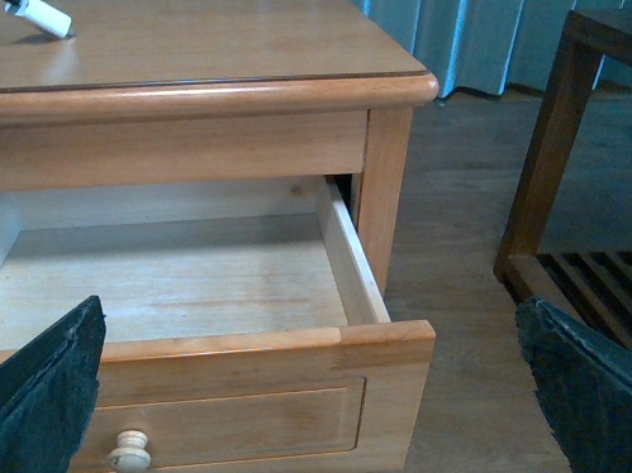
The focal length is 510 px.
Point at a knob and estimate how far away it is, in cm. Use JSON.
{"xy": [129, 458], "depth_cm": 29.6}
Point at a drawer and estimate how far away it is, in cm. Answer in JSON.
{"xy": [259, 363], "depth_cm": 28.9}
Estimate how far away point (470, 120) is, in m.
1.551
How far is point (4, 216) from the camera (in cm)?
51.4
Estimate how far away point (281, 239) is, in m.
0.533
